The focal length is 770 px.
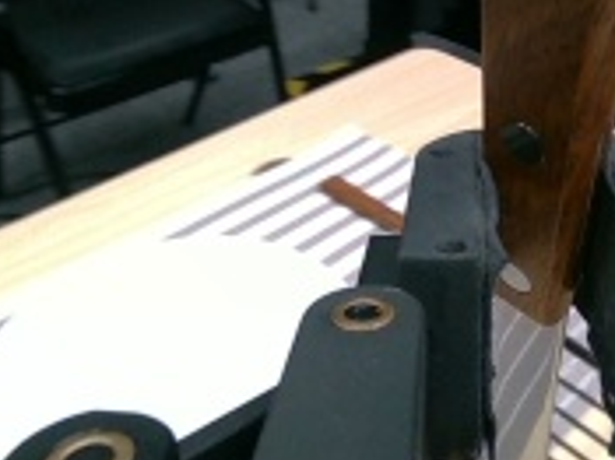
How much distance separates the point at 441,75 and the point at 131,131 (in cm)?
125.4

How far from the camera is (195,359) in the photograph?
45.0cm

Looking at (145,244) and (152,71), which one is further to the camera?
(152,71)

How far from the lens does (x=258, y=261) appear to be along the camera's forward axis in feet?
1.618

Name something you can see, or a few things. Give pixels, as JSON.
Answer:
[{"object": "brown handle", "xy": [574, 5]}, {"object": "pale blade", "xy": [528, 419]}]

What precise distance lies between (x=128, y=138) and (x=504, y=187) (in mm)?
1786

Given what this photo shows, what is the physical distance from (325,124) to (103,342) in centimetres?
26.5

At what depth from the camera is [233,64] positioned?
209.1 centimetres

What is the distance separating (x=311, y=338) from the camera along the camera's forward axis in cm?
6.8

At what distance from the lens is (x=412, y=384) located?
0.061m

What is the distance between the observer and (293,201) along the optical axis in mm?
564

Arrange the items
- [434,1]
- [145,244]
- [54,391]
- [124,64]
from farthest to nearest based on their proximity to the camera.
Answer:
[434,1] → [124,64] → [145,244] → [54,391]

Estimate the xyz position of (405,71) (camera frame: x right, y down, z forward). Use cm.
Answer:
(9.2, -14.9, 70.9)

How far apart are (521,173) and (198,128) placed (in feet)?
5.859

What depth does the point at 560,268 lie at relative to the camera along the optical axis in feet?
0.317

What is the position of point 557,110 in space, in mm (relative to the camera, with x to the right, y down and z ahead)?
(26, -12, 77)

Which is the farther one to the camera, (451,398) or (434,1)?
(434,1)

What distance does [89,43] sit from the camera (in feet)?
4.073
